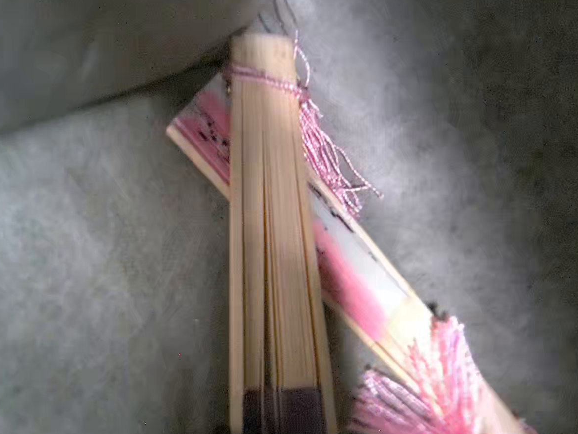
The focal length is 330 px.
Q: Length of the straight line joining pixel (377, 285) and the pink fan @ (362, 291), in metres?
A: Approx. 0.007 m
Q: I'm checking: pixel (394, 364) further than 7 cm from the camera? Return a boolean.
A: True
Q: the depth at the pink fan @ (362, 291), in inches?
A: Approx. 4.4 in
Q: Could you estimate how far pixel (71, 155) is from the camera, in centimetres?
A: Approx. 6.7 cm
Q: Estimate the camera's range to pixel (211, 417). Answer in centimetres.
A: Approx. 9.7 cm
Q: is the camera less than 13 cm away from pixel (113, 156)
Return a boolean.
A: True
